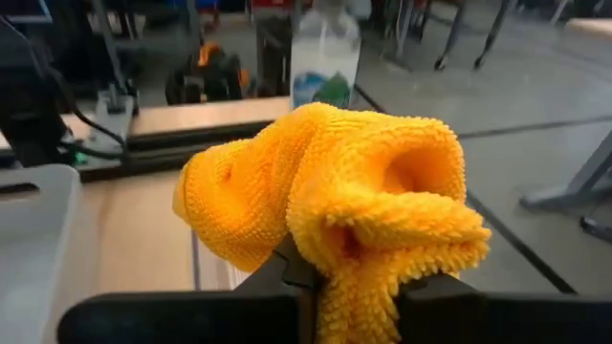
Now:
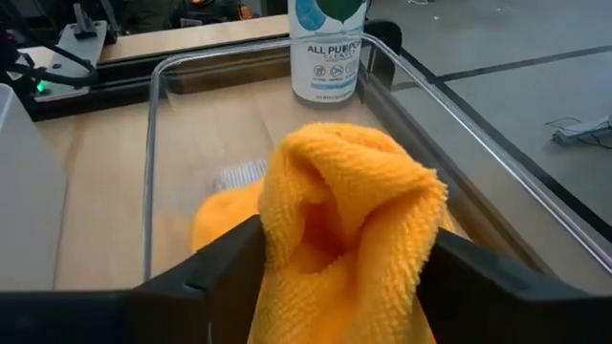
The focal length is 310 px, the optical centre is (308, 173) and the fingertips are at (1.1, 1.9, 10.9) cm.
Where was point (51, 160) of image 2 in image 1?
[88, 221]
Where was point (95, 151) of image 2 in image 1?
[124, 214]
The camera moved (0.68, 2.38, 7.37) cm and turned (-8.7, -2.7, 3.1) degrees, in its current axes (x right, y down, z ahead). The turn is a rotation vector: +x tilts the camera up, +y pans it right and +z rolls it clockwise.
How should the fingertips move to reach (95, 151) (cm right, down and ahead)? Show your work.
Same point in image 1: (124, 214)
Lens distortion: small
Corrected for the turn = (124, 214) rotated by (8.7, 2.7, -3.1) degrees = (146, 175)
Shift in x = 146 - 95 = 51 px
Pixels from centre = 146 - 308 = -162 px
Depth = (focal length * move right - pixels from centre * move ahead) / shift = (310 * 0.68 - (-162) * 7.37) / 51 = (210.8 - (-1193.94)) / 51 = 1404.74 / 51 = 27.5 cm
Right of the camera ≈ -19.2 cm
Down from the camera ≈ -2.0 cm
Offset = (right, down, depth) - fingertips = (-19.2, -2.0, 27.5) - (1.1, 1.9, 10.9) = (-20.3, -3.9, 16.6) cm
Between the fingers? no
